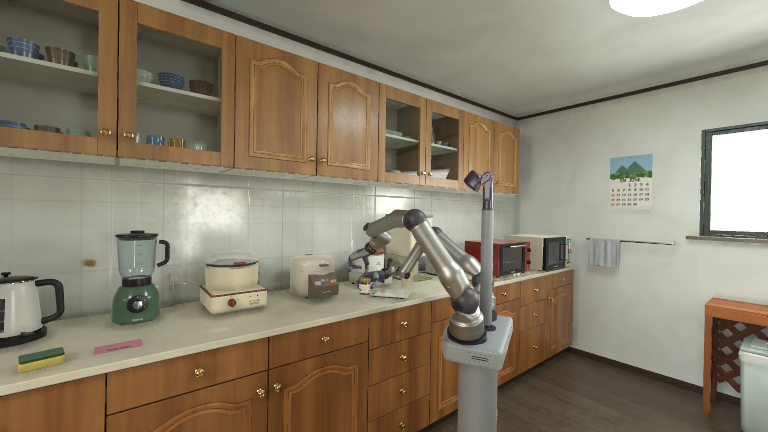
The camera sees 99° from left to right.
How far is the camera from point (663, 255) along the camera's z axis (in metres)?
2.662

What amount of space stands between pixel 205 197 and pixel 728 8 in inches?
112.96

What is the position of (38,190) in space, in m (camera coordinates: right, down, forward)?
(-1.410, -0.104, 1.348)

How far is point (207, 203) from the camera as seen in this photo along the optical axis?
5.699 ft

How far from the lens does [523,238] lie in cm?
290.7

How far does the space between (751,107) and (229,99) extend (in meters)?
3.363

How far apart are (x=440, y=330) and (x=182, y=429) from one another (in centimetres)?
132.9

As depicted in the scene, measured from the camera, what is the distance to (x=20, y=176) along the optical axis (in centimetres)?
131.6

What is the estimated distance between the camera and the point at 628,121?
2852 mm

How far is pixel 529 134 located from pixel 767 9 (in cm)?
189.6

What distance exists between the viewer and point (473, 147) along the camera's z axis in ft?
8.713

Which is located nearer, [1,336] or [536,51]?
[1,336]

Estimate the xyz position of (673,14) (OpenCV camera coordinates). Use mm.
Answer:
(1534, -1068, 1751)

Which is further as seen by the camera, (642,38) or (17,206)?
(642,38)

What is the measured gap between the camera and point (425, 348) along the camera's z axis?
1.896m

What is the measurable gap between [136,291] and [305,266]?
73.0 centimetres

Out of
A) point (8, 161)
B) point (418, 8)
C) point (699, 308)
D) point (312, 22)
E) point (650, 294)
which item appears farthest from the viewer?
point (650, 294)

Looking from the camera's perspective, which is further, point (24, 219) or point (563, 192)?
point (563, 192)

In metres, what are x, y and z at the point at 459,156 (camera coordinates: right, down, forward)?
(0.582, -0.459, 2.547)

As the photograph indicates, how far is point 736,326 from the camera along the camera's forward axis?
234.5cm

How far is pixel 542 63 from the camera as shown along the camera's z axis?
233.7 cm

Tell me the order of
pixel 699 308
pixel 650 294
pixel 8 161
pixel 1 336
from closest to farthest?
pixel 1 336
pixel 8 161
pixel 699 308
pixel 650 294

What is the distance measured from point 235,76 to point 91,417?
1.373 metres
